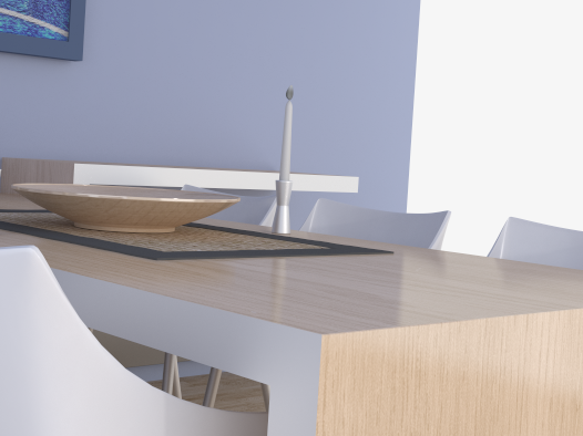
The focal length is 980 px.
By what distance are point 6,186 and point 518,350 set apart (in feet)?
7.75

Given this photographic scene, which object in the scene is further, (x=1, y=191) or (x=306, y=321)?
(x=1, y=191)

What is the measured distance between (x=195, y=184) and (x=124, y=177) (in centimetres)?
29

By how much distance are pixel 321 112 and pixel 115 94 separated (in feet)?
3.60

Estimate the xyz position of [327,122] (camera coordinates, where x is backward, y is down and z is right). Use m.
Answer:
(-4.37, -0.42, 0.16)

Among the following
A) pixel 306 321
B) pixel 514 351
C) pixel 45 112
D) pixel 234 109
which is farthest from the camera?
pixel 234 109

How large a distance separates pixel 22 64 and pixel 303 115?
138 centimetres

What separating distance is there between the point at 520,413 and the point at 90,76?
8.37ft

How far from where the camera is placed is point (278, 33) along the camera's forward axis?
412 centimetres

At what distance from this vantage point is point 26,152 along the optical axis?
10.9 ft

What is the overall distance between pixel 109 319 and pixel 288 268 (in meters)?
0.39

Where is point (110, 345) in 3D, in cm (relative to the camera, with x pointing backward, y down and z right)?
(-356, 47, -66)

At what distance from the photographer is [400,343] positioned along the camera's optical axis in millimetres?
1088

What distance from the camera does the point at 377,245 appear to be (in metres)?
2.16

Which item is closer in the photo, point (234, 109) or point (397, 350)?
point (397, 350)

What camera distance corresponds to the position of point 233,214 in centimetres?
303

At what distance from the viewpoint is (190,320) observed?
115 cm

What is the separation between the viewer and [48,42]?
3.27m

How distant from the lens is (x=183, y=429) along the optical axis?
109 centimetres

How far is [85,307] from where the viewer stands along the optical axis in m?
1.30

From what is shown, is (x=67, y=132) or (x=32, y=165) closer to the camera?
(x=32, y=165)

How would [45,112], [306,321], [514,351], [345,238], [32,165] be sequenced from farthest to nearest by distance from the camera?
1. [45,112]
2. [32,165]
3. [345,238]
4. [514,351]
5. [306,321]

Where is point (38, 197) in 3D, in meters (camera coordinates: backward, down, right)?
(-1.93, -0.04, -0.51)
